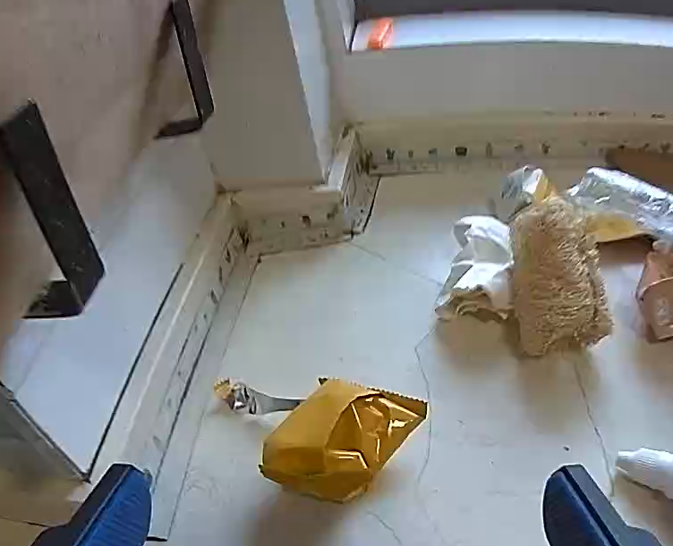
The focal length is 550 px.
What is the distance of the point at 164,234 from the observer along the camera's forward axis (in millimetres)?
351

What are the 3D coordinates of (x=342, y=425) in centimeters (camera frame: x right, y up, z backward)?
(0.3, -7.3, -25.8)

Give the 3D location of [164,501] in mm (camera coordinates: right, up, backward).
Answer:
(-96, -125, -276)

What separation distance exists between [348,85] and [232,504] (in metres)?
0.361

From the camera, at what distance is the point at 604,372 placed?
293mm

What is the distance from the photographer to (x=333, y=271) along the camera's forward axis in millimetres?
405

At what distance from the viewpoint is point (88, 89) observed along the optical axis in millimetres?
194

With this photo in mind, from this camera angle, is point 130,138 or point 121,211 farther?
point 121,211

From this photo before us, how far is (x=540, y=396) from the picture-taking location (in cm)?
29.0

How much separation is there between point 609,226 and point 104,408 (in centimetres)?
34.3

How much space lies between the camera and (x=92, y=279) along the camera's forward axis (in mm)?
192

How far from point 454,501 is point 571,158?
1.155 feet

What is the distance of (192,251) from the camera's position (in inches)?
15.25

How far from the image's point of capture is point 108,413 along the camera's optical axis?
275 mm

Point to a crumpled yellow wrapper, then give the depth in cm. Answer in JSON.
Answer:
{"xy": [339, 441], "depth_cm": 25.5}

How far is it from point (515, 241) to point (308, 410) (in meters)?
0.156

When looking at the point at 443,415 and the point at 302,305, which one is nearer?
the point at 443,415

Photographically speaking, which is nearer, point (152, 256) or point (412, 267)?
point (152, 256)

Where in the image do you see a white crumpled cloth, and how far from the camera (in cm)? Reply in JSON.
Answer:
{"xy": [473, 265], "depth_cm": 33.7}
